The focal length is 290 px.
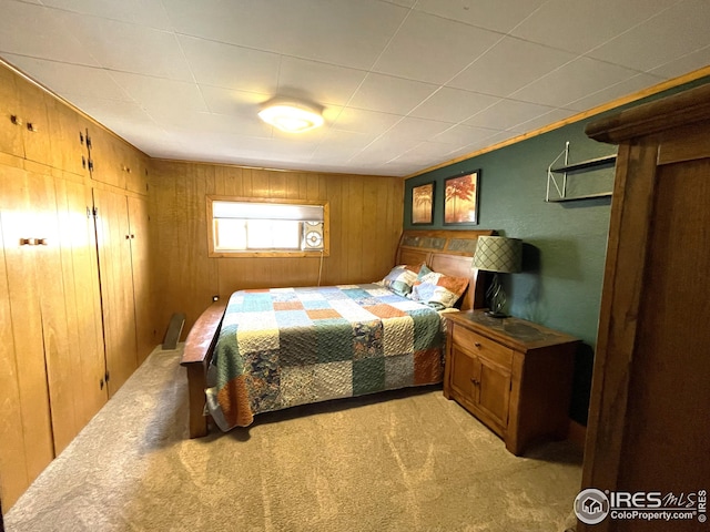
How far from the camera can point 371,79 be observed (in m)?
1.63

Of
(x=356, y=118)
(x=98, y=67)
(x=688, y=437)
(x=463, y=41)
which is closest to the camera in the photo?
(x=688, y=437)

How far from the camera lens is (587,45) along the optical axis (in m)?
1.33

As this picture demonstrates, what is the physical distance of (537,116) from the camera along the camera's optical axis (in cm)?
212

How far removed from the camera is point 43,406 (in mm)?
1721

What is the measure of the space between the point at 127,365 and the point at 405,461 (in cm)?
268

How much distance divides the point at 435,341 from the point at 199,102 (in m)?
2.60

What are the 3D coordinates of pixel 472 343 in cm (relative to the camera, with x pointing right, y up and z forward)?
(91, -60, 229)

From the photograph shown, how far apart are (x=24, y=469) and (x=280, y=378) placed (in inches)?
54.9

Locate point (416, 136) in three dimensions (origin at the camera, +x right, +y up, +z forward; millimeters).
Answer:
(542, 1137, 2592)

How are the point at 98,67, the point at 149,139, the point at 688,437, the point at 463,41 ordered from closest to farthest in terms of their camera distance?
the point at 688,437, the point at 463,41, the point at 98,67, the point at 149,139

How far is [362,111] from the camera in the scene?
2.07 m

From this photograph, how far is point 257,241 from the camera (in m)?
4.09

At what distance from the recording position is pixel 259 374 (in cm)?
221

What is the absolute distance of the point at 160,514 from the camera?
4.83 feet

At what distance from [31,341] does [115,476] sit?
2.94 ft

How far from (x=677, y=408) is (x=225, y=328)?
2.38m

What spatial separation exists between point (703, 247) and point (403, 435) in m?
2.02

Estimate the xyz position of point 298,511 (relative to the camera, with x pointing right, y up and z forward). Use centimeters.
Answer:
(-29, -126, 151)

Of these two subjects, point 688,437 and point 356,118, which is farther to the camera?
point 356,118

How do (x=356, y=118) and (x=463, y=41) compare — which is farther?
(x=356, y=118)

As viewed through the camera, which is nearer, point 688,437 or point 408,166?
point 688,437

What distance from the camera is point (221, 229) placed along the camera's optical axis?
3947mm
